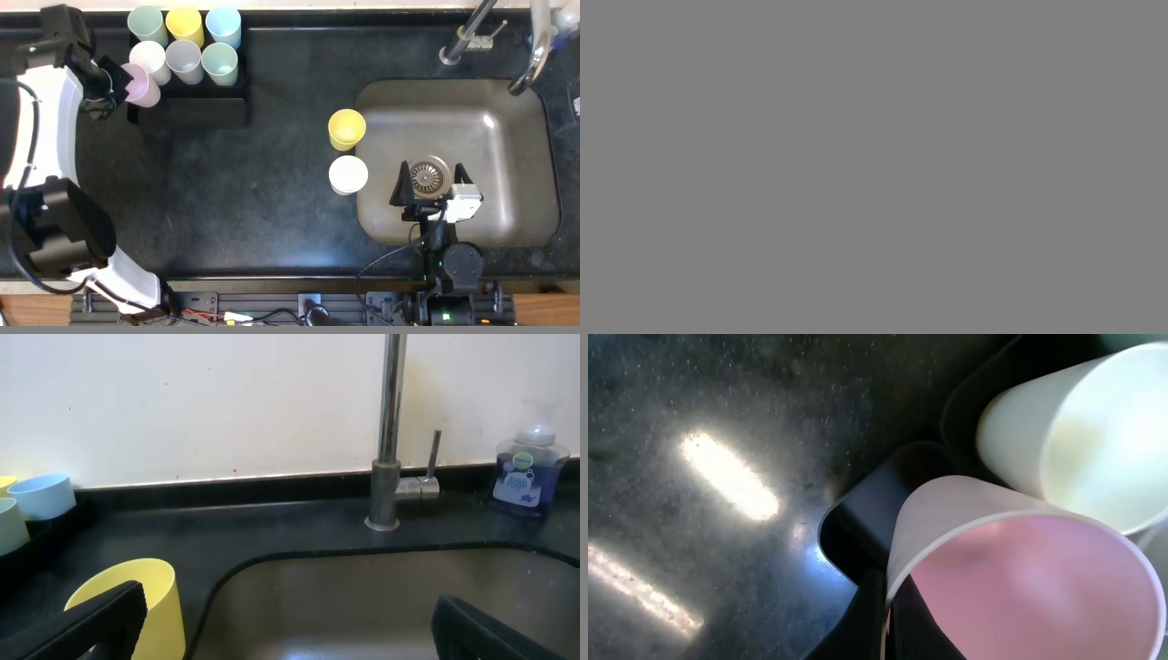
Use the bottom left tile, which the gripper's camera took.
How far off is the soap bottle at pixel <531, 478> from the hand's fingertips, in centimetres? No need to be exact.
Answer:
45 cm
